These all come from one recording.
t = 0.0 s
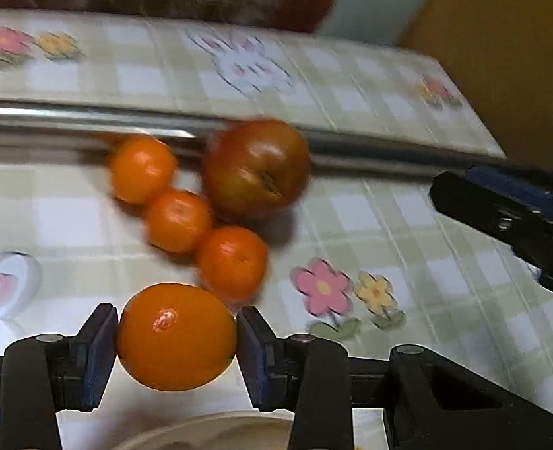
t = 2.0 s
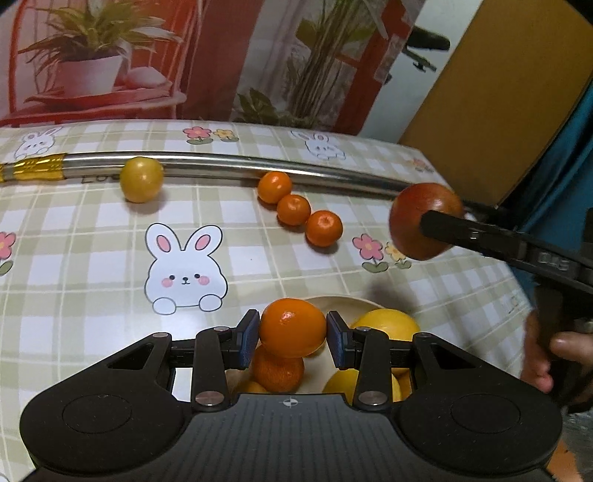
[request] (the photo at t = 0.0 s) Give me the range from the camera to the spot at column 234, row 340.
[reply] 14.4 cm
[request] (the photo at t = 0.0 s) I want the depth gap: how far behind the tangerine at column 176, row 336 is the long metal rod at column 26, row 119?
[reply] 10.5 cm
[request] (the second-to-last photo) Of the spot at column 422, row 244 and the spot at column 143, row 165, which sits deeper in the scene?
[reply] the spot at column 422, row 244
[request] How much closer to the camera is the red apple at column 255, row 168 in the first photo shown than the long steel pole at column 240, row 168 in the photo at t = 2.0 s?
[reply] 4.2 cm
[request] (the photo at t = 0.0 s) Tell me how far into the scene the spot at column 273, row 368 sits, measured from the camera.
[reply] 11.0 cm
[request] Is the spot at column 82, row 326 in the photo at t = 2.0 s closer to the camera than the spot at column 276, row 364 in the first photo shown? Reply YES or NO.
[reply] NO
